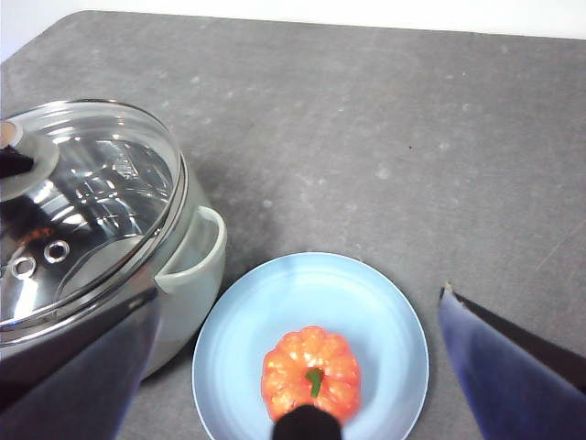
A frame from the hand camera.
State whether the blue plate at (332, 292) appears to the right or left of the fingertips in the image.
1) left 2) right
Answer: 2
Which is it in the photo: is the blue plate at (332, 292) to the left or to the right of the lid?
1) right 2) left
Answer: 1
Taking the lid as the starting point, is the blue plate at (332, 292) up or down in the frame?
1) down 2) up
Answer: 1
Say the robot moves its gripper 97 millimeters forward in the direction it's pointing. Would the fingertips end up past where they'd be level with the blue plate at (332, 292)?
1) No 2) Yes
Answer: 1
